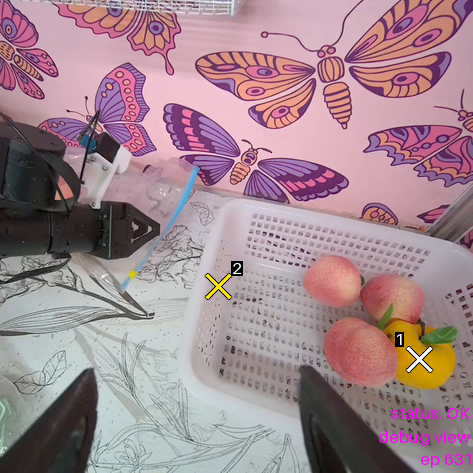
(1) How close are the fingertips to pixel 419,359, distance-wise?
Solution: ~34.0 cm
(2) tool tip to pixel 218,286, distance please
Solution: ~27.7 cm
